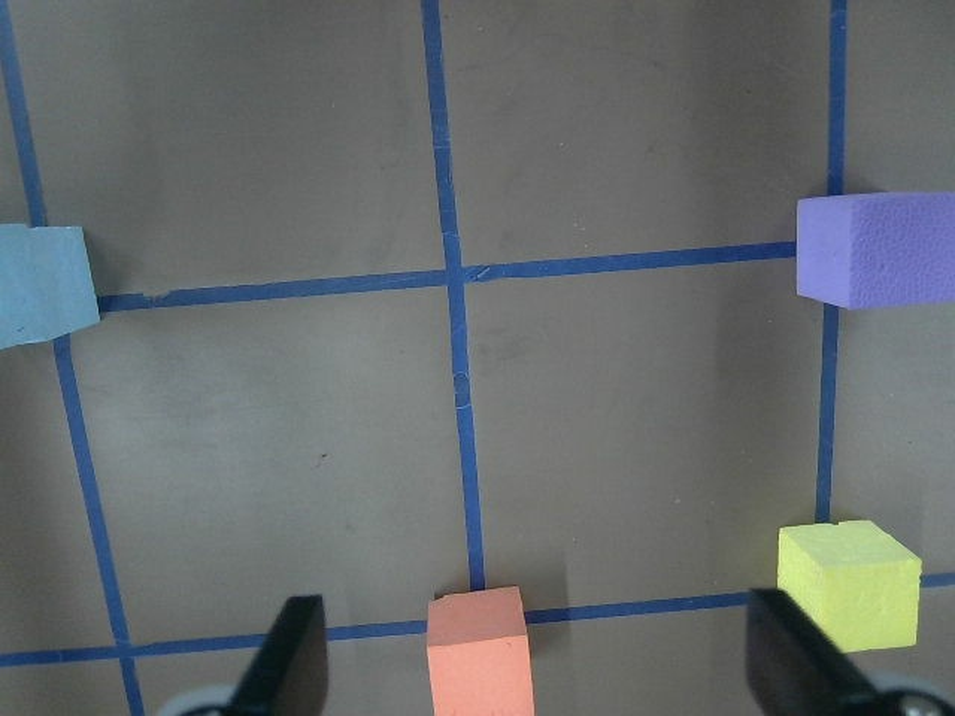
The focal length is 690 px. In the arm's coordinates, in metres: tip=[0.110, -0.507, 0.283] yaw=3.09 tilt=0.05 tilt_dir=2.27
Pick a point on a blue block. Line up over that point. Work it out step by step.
Blue block: at (48, 297)
Where the gripper would land: (486, 384)
Gap right in the image ≈ -0.239 m
Gap up in the image ≈ 0.064 m
Image right, in the arm's axes = (cos(yaw), sin(yaw)) = (cos(3.09), sin(3.09)) = (-0.999, 0.052)
Image up, in the arm's axes = (-sin(yaw), cos(yaw)) = (-0.052, -0.999)
Move = gap right * image right + gap up * image up = -0.239 * (-0.999, 0.052) + 0.064 * (-0.052, -0.999) = (0.235, -0.076) m
Goal = tip + move = (0.110, -0.507) + (0.235, -0.076) = (0.345, -0.583) m
Distance to move = sqrt(0.235^2 + (-0.076)^2) = 0.247 m
Lined up before moving (within 0.02 m)? 0.247 >= 0.02, so no
